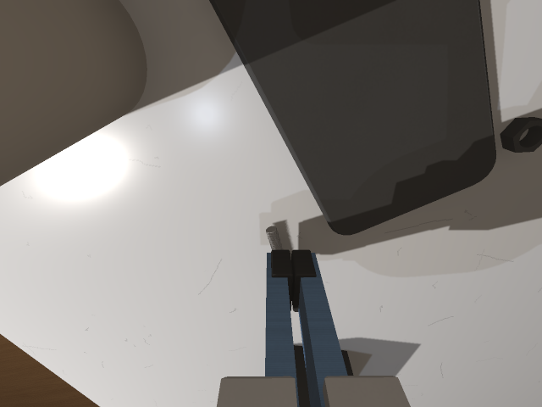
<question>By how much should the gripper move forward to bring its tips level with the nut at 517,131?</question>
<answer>Roughly 0.7 cm</answer>
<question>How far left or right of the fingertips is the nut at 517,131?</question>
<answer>Right: 9.0 cm</answer>
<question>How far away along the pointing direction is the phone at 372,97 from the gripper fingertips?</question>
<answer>Roughly 0.5 cm</answer>
